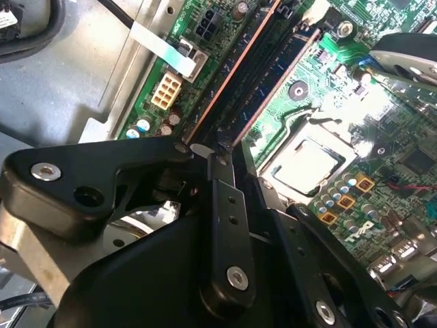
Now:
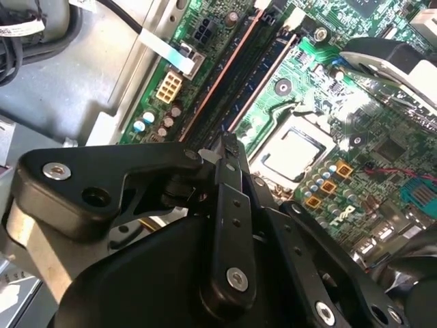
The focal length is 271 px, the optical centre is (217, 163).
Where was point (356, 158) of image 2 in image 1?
[378, 170]
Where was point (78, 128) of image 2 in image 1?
[65, 135]
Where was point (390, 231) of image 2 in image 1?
[412, 249]
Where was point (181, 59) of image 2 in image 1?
[180, 59]
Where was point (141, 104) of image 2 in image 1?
[135, 109]
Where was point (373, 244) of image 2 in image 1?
[393, 263]
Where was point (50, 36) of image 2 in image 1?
[29, 31]
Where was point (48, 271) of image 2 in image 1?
on the gripper
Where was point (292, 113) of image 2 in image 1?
[308, 121]
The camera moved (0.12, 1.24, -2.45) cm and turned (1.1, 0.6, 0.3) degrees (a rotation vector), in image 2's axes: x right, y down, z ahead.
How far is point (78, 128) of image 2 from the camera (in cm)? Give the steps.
Same point in image 1: (65, 135)
Lens distortion: small
Corrected for the turn = (65, 135) rotated by (-1.1, -0.6, -0.3) degrees = (61, 141)
Parallax in x = 61 - 78 = -17 px
Pixels from centre = 61 - 217 = -156 px
Depth = (focal length · move right - pixels from centre · move ahead) / parallax = (271 · 0.12 - (-156) · (-2.45)) / (-17) = (32.52 - 382.2) / (-17) = -349.68 / (-17) = 20.6 cm
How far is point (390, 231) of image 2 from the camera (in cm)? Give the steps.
Same point in image 1: (412, 249)
Lens distortion: small
Corrected for the turn = (412, 249) rotated by (-1.1, -0.6, -0.3) degrees = (409, 253)
Parallax in y = 253 - 231 = 22 px
Pixels from centre = 253 - 163 = 90 px
Depth = (focal length · move down - pixels from centre · move ahead) / parallax = (271 · 1.24 - 90 · (-2.45)) / 22 = (336.04 - (-220.5)) / 22 = 556.54 / 22 = 25.3 cm
